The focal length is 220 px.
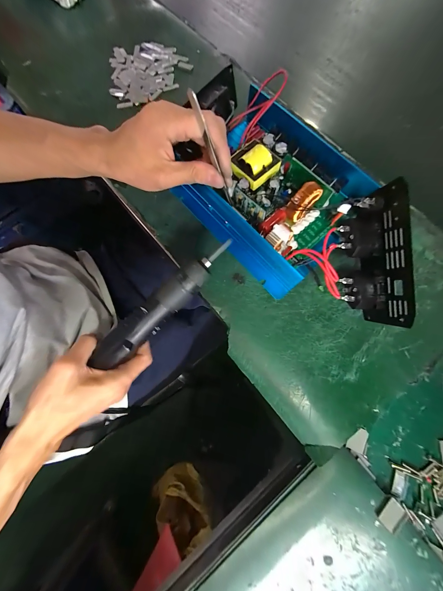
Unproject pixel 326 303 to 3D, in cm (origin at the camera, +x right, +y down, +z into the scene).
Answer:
(12.4, 1.0, 25.6)

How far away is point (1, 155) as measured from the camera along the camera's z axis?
0.754 feet

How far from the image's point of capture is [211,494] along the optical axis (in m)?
0.757

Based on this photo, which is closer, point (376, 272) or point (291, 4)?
point (376, 272)

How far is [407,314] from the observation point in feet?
0.668

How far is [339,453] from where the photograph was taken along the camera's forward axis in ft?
0.714

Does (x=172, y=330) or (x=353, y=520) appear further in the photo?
(x=172, y=330)

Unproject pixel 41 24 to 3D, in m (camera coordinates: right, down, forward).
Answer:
(-0.354, -0.533, 0.421)

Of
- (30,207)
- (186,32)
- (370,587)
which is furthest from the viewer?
(30,207)

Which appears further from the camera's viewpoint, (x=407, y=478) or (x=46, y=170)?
(x=46, y=170)

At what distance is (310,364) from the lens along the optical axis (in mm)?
238

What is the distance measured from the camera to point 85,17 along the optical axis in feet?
1.277

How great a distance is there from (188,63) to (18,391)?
517 millimetres

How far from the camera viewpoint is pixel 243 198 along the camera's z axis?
0.239m

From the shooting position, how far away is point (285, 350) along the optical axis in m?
0.244

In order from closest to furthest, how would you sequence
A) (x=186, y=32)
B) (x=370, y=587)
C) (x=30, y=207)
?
(x=370, y=587) < (x=186, y=32) < (x=30, y=207)

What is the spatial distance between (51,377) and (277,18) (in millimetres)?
641

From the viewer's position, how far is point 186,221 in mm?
284

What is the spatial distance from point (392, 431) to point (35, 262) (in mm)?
509

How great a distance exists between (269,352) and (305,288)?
0.088m

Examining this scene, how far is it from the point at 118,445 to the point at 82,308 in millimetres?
791

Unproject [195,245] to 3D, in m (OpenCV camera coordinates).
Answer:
(-0.033, -0.064, 0.277)

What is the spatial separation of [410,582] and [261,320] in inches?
10.04
